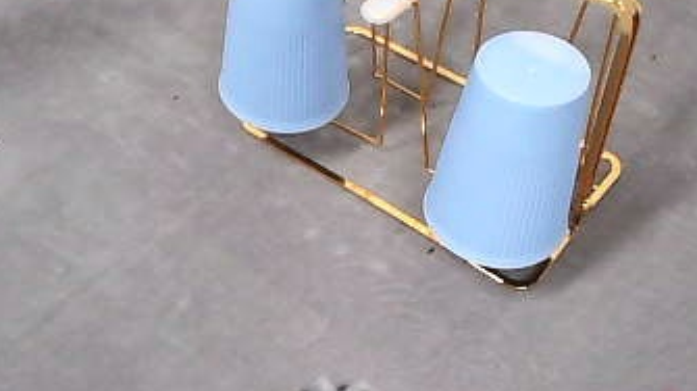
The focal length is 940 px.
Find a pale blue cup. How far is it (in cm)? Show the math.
Pixel: (498, 198)
Opposite edges: (487, 264), (526, 33)
Apparent size = √((526 − 487)² + (264 − 33)²) = 234 px
True size ≈ 12.4 cm
Distance = focal length × true size / apparent size = 940 × 12.4 / 234 = 49.8 cm
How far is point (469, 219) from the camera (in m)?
0.490
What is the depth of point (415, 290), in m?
0.546
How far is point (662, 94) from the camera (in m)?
0.638
